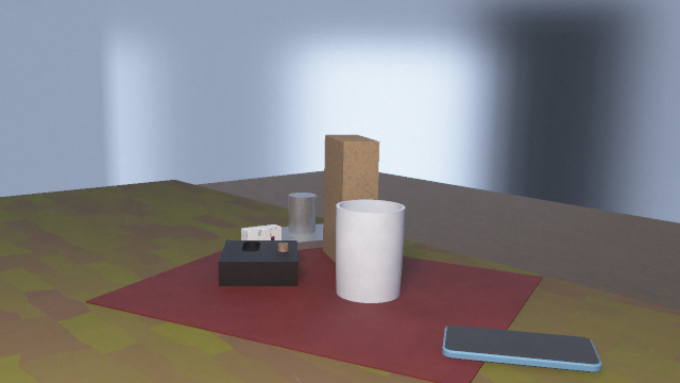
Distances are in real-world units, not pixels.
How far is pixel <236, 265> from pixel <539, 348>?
~0.378 m.
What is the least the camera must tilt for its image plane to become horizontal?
~80°.
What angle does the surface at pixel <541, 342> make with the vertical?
~90°.
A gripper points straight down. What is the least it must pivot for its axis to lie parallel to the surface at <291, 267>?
~2°.
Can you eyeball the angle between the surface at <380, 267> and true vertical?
~2°.
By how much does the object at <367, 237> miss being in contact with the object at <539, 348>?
~0.109 m.
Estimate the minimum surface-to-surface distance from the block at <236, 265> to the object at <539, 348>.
~0.221 m.
